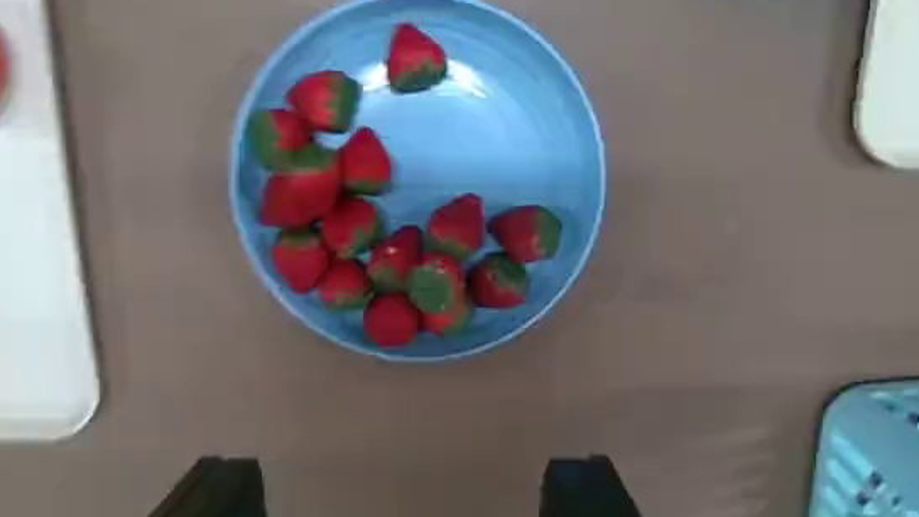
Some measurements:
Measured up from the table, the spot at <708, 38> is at 0.0 cm.
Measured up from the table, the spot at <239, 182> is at 2.5 cm.
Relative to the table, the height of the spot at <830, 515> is 3.0 cm.
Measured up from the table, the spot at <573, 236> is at 1.8 cm.
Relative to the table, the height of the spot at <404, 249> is 3.0 cm.
